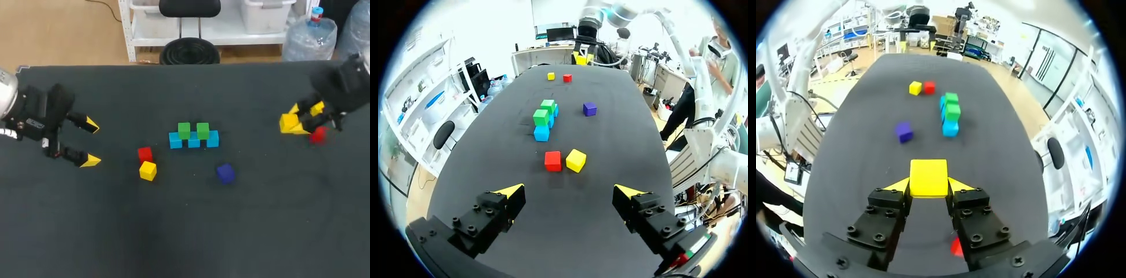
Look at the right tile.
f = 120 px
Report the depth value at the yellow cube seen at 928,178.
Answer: 9.0 cm.
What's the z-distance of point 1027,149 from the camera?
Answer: 32.8 cm.
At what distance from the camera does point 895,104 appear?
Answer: 34.3 cm.
